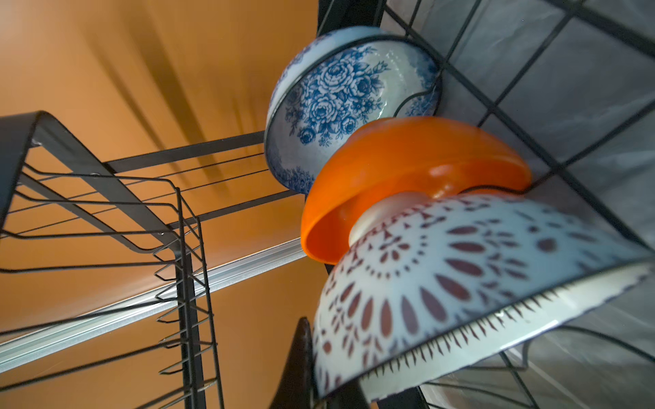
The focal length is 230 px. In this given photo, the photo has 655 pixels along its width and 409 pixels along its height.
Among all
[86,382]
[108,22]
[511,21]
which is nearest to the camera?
[511,21]

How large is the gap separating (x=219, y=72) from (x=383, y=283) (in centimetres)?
24.0

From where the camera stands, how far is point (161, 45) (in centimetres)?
19.0

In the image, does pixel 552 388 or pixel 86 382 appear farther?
pixel 86 382

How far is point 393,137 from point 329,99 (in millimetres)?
99

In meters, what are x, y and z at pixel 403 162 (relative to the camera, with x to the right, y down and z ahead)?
(0.029, -0.012, 0.081)

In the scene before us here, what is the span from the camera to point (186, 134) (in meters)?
0.263

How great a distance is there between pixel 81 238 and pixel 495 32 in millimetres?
496

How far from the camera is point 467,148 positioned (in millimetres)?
80

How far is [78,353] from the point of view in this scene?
0.511m

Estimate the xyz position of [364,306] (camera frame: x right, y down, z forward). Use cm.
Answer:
(1.2, 2.7, 6.1)

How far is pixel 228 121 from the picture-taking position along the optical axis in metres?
0.270

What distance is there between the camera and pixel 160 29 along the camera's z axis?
7.14 inches

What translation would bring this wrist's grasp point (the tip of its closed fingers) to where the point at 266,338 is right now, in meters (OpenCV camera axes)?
(-0.128, 0.273, 0.469)

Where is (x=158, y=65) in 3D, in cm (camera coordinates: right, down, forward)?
(-14.0, -10.8, 20.0)

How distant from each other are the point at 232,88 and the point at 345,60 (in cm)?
14.0

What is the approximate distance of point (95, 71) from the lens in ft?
0.612

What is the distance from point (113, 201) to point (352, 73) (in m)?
0.214

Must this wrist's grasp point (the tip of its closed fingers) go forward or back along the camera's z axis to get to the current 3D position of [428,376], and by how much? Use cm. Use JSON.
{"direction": "forward", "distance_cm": 2.9}

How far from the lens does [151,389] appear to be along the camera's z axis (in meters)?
0.496

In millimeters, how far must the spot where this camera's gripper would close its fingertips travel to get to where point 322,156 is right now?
129

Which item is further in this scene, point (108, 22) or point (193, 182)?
point (193, 182)

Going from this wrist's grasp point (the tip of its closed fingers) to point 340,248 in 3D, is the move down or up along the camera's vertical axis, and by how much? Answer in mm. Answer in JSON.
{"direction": "up", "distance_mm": 20}

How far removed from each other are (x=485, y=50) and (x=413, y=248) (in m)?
0.120

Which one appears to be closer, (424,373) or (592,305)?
(592,305)

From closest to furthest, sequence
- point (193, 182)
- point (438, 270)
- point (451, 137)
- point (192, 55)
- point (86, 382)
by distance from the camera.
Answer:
point (438, 270) < point (451, 137) < point (192, 55) < point (193, 182) < point (86, 382)

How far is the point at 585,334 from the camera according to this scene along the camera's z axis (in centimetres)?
11.5
